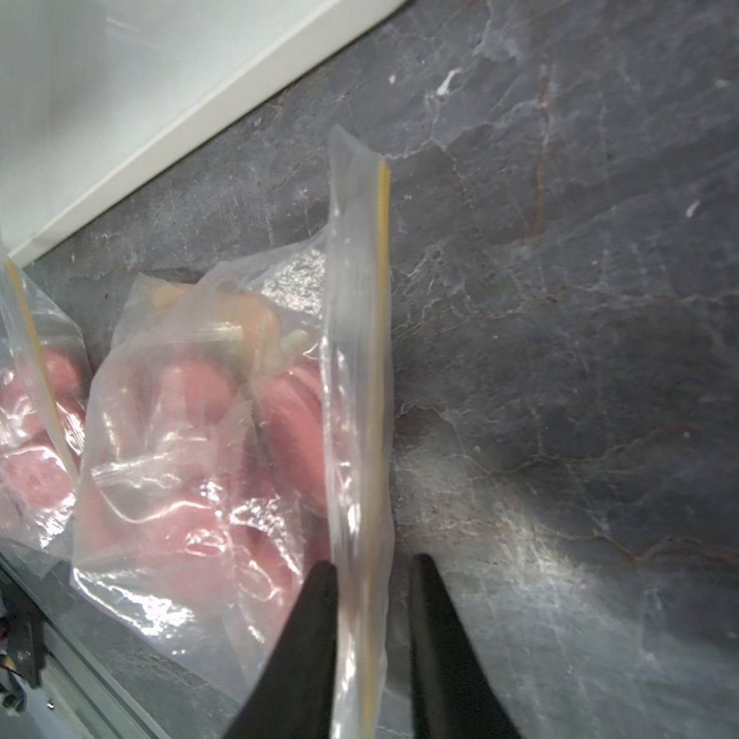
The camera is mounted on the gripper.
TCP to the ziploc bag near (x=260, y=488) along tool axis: 1.4 in
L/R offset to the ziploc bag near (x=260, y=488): left by 1.3 in
